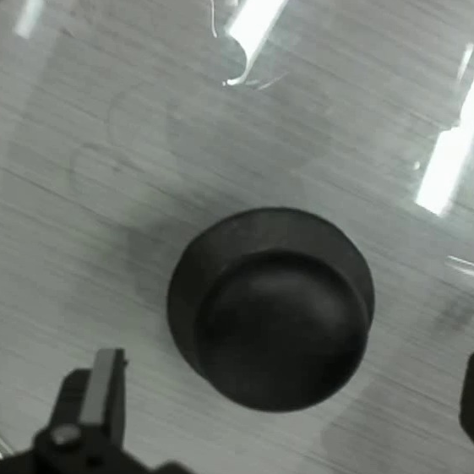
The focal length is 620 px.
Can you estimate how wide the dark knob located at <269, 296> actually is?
6 cm
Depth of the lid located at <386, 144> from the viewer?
19 cm
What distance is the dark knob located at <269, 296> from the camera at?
16 cm
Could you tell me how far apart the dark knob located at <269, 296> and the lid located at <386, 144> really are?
7 cm
